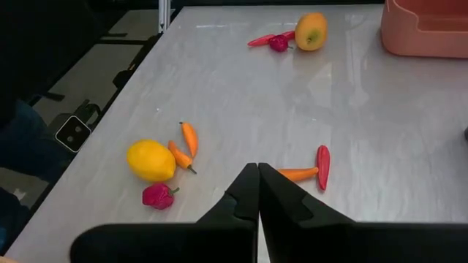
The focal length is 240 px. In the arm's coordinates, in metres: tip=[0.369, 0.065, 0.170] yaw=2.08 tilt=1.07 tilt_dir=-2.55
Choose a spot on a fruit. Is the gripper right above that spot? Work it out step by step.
Fruit: at (311, 28)
Spot straight below the gripper: (270, 260)
Gap right in the picture ≈ 0.102 m
Gap up in the picture ≈ 0.333 m
Picture right, in the arm's axes = (cos(yaw), sin(yaw)) = (cos(2.08), sin(2.08)) = (-0.487, 0.873)
Picture up, in the arm's axes = (-sin(yaw), cos(yaw)) = (-0.873, -0.487)
Move = gap right * picture right + gap up * picture up = 0.102 * (-0.487, 0.873) + 0.333 * (-0.873, -0.487) = (-0.340, -0.073) m
New position = tip + move = (0.369, 0.065) + (-0.340, -0.073) = (0.029, -0.008) m
Distance to move = sqrt((-0.340)^2 + (-0.073)^2) = 0.348 m
Lined up (within 0.02 m)? 0.348 >= 0.02, so no
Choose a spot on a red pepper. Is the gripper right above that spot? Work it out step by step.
Red pepper: at (322, 152)
Spot straight below the gripper: (270, 260)
Gap right in the picture ≈ 0.076 m
Gap up in the picture ≈ 0.115 m
Picture right, in the arm's axes = (cos(yaw), sin(yaw)) = (cos(2.08), sin(2.08)) = (-0.487, 0.873)
Picture up, in the arm's axes = (-sin(yaw), cos(yaw)) = (-0.873, -0.487)
Move = gap right * picture right + gap up * picture up = 0.076 * (-0.487, 0.873) + 0.115 * (-0.873, -0.487) = (-0.137, 0.010) m
New position = tip + move = (0.369, 0.065) + (-0.137, 0.010) = (0.232, 0.075) m
Distance to move = sqrt((-0.137)^2 + 0.010^2) = 0.137 m
Lined up (within 0.02 m)? 0.137 >= 0.02, so no
